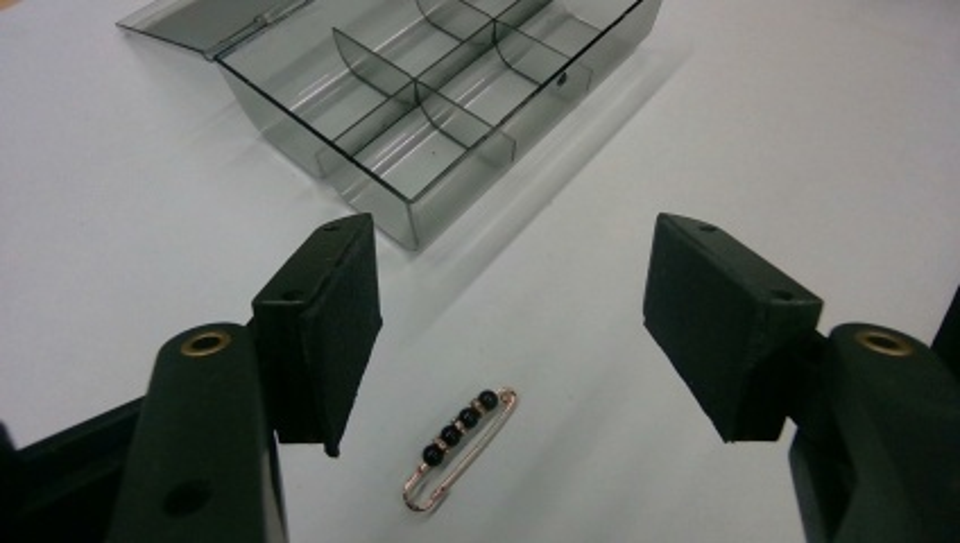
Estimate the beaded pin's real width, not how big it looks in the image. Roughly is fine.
15 millimeters

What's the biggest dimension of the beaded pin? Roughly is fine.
54 millimeters

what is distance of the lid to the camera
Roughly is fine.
290 millimeters

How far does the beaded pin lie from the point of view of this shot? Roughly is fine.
184 millimeters

